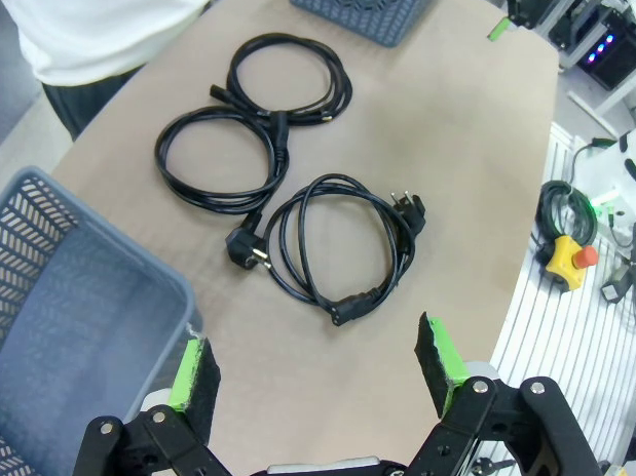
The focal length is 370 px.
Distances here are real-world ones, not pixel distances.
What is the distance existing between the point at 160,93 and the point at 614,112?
2.971 metres

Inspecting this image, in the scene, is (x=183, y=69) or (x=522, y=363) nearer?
(x=183, y=69)

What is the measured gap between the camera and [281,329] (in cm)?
38.2

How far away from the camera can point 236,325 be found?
14.81 inches

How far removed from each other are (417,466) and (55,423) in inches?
16.65

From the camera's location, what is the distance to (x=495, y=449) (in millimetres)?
506

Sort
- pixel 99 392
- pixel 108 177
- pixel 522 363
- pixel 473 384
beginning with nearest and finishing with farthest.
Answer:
pixel 473 384 < pixel 99 392 < pixel 108 177 < pixel 522 363

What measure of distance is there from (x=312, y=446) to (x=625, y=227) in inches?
32.19

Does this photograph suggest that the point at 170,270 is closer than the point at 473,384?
No

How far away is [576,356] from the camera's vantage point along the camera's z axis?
0.578 metres

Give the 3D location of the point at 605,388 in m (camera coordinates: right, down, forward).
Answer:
(0.601, 0.313, 0.566)

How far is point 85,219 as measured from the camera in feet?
0.964

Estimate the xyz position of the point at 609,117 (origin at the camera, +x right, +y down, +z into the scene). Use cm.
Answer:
(207.7, -87.6, 197.7)

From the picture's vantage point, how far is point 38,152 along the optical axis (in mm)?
1273

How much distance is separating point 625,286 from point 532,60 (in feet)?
1.700

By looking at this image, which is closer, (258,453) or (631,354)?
(258,453)

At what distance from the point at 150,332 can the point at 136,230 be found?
11.7 cm

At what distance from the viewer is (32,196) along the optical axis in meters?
0.283

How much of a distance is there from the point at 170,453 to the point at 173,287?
0.853 feet

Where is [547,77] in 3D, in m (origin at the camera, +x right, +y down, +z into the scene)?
(0.457, -0.325, 0.600)

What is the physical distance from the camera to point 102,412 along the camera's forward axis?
0.321 metres

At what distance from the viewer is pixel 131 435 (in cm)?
8.6

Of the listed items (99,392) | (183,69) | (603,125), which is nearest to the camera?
(99,392)
